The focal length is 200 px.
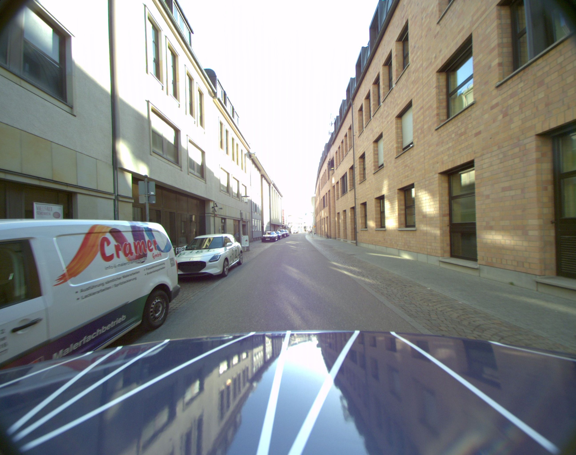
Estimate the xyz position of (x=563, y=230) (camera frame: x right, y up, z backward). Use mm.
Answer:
(5980, -5, -4410)

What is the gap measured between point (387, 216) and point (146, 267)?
11.7m

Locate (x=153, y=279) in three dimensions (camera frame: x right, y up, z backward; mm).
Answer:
(-2243, -828, -3351)

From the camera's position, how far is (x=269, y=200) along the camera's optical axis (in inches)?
1670

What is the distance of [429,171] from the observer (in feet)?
26.2

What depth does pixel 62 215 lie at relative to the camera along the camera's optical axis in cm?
547

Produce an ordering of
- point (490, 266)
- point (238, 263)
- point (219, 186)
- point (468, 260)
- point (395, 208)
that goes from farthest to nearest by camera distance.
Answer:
1. point (219, 186)
2. point (395, 208)
3. point (238, 263)
4. point (468, 260)
5. point (490, 266)

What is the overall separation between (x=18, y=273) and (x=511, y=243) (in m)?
8.56

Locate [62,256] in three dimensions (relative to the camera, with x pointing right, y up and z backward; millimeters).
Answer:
(-2418, -289, -2159)

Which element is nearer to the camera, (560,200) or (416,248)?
(560,200)

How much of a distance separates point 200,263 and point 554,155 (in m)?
9.08

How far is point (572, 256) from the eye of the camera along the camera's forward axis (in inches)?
166

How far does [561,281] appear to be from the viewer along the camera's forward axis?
4.37 m

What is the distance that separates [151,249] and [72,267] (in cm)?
131

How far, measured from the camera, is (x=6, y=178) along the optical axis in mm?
4219

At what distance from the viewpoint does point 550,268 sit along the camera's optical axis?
447cm

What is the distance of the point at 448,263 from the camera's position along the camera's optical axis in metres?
7.37

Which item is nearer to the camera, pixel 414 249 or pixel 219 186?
pixel 414 249

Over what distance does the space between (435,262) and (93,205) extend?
11.9 metres

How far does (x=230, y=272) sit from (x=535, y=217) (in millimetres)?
9085

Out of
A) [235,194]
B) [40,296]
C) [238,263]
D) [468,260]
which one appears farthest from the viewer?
[235,194]

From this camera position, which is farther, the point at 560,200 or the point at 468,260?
the point at 468,260

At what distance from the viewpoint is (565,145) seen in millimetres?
4420
